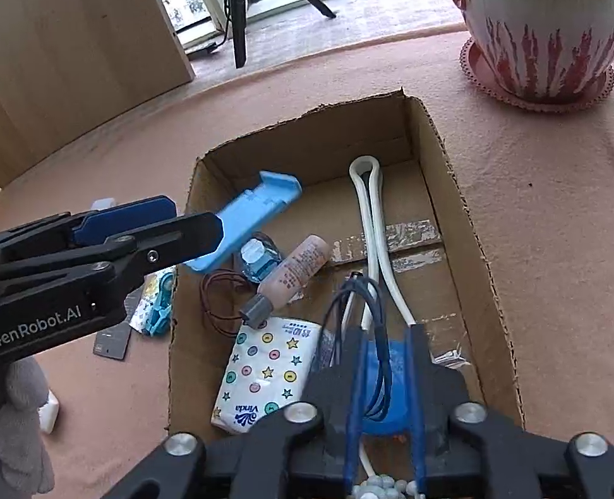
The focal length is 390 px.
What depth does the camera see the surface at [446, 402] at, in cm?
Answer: 7.9 cm.
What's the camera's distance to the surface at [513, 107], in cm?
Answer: 28.6 cm.
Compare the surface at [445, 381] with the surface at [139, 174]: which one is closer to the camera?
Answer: The surface at [445, 381].
